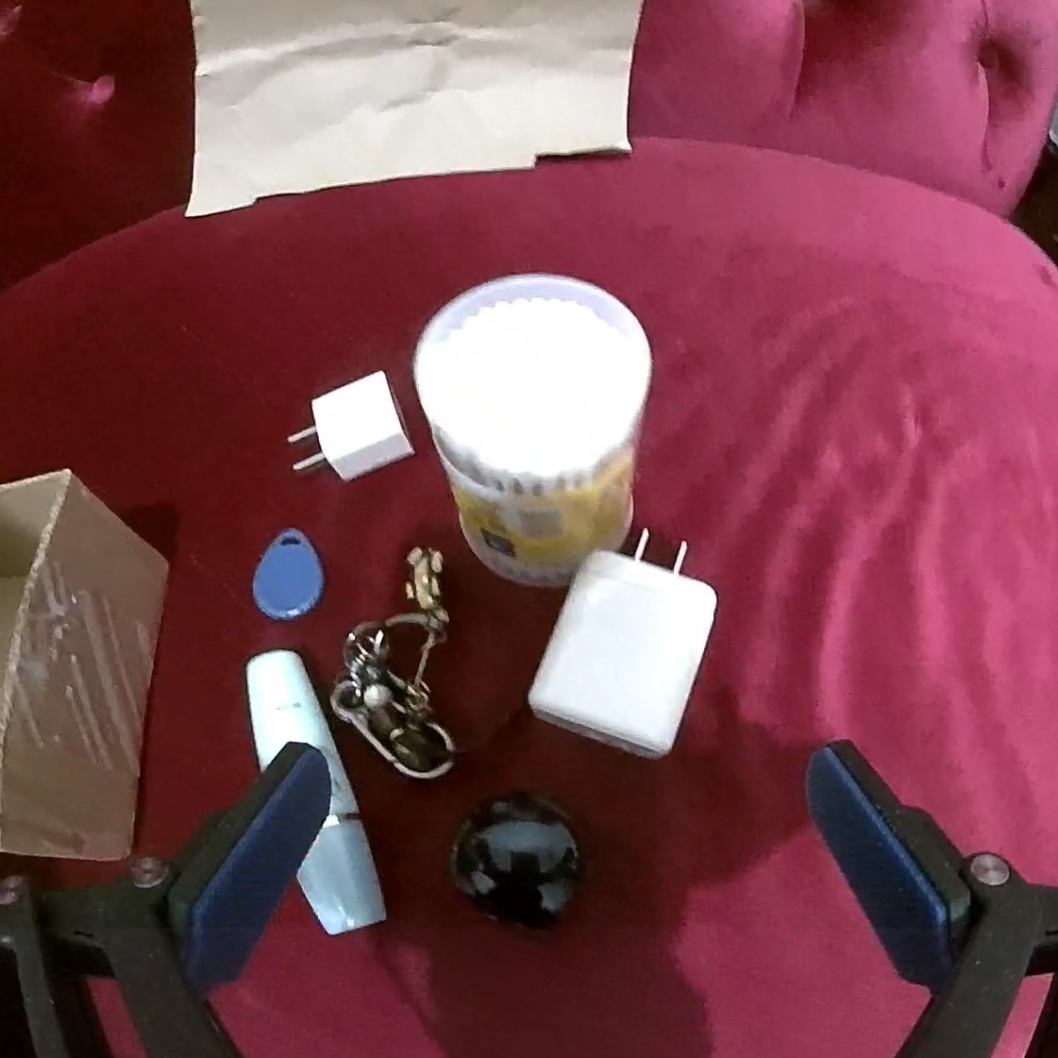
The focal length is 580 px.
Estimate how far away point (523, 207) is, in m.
0.272
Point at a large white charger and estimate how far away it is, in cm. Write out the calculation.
Pixel: (627, 665)
Endpoints: (594, 739), (655, 566)
Apparent size = √((655 - 594)² + (739 - 566)²) = 183 px
Real size ≈ 5.3 cm
Depth = focal length × real size / apparent size = 580 × 5.3 / 183 = 16.8 cm
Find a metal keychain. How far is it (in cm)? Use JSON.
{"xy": [394, 689], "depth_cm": 17.5}
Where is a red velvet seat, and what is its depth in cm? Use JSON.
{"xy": [913, 510], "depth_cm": 21.0}
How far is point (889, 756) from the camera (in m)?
0.176
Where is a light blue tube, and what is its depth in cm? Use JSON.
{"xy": [344, 874], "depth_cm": 13.9}
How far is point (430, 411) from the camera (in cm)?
13.1
